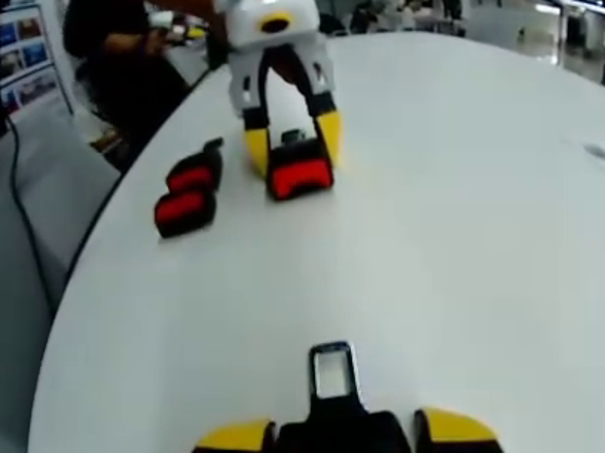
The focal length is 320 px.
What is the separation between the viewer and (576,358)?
0.338ft

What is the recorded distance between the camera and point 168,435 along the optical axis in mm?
123

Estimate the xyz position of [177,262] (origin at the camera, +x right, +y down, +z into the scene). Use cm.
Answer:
(-9.7, 2.5, 22.8)

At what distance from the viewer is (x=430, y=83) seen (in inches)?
18.85

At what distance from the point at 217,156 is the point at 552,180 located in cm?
32.9

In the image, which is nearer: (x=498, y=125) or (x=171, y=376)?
(x=171, y=376)

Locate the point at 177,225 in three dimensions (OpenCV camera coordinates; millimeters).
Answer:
(-102, -4, 242)

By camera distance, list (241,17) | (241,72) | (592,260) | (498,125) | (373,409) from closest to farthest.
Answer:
(373,409)
(592,260)
(241,17)
(241,72)
(498,125)

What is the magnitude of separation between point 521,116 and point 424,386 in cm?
40.5

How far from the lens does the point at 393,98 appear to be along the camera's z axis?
0.430 meters

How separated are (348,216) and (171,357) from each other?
15.3 cm

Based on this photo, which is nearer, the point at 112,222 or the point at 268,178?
the point at 268,178

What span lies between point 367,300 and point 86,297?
23.9 centimetres

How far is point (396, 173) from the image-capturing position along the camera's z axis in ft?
0.852

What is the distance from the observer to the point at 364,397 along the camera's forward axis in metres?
0.123

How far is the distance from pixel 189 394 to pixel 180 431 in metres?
0.022

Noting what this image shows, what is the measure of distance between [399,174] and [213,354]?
0.202 m

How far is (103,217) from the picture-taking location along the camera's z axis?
34.1cm

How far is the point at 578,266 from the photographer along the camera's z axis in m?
0.145

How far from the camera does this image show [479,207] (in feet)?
0.677

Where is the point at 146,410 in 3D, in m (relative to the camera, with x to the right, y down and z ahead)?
(-0.091, 0.097, 0.136)

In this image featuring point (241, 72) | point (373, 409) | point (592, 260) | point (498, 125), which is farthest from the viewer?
point (498, 125)

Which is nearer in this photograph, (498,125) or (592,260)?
(592,260)
